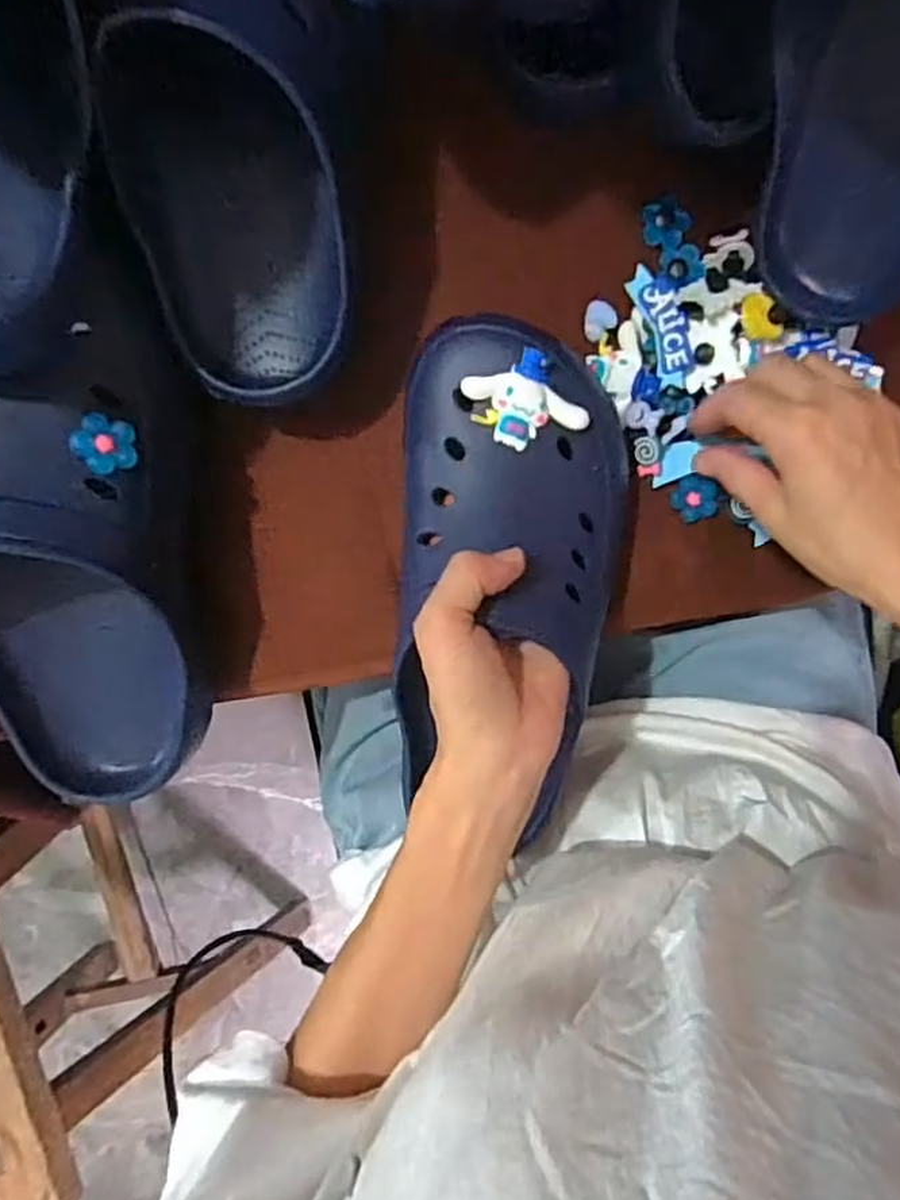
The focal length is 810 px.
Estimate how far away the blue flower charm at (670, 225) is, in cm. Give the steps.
Endpoints: (667, 199), (667, 251)
Actual size ~ 2.7 cm
Apparent size = 251 - 199 = 52 px
Depth = focal length * actual size / apparent size = 810 * 2.7 / 52 = 42.1 cm
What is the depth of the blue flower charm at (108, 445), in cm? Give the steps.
Endpoints: (69, 445), (137, 445)
Actual size ~ 2.9 cm
Apparent size = 137 - 69 = 68 px
Depth = focal length * actual size / apparent size = 810 * 2.9 / 68 = 34.5 cm
